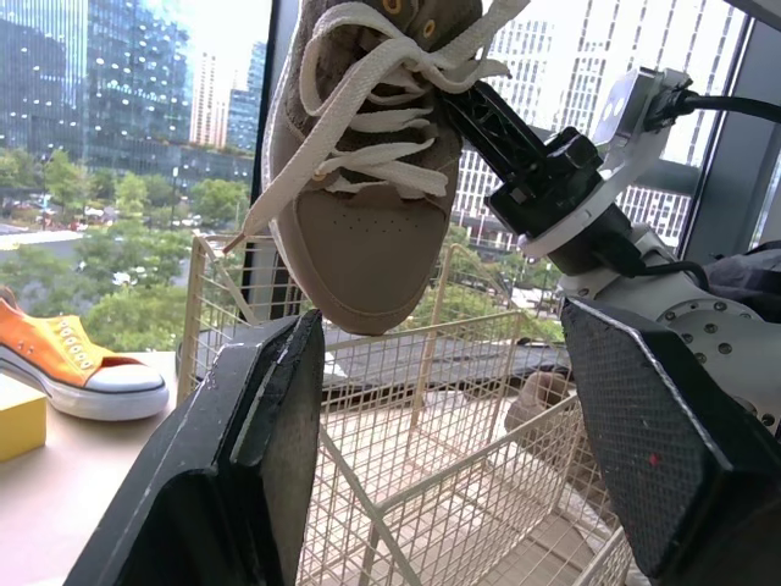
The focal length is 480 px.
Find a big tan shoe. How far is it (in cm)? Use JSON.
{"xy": [361, 153], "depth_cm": 19.8}
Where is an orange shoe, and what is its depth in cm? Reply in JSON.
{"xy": [88, 381], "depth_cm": 45.0}
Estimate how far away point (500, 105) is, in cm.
21.9
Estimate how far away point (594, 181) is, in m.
0.233
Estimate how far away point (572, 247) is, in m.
0.248
